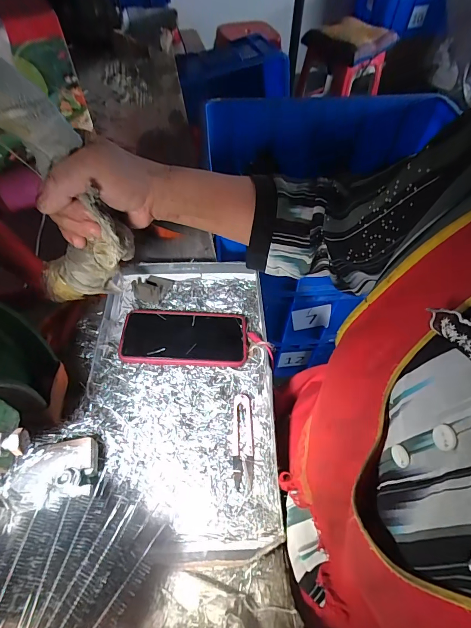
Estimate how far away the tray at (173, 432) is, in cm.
41.7
